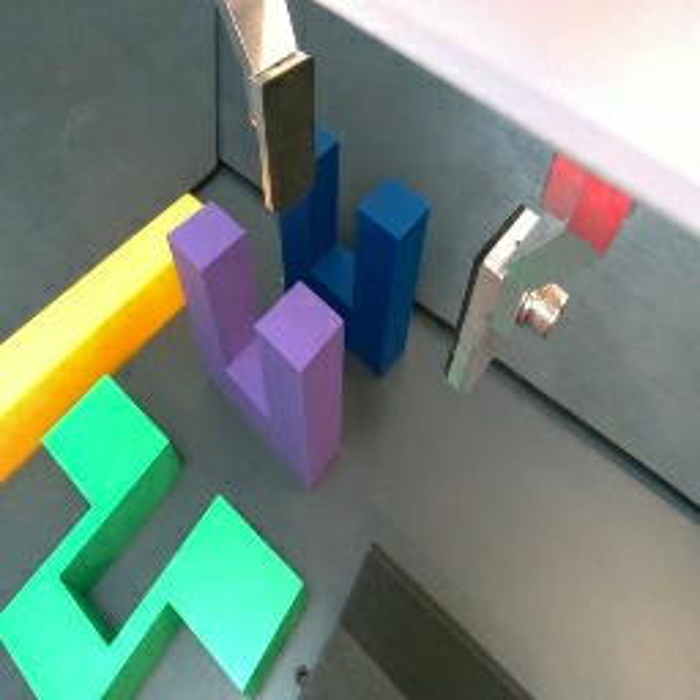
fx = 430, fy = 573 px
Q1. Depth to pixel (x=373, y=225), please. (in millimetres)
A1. 238

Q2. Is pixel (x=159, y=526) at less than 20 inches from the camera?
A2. yes

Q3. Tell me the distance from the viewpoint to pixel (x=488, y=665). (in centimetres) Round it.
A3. 19

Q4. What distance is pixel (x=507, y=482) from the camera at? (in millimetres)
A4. 275

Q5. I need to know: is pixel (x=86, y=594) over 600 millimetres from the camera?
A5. no

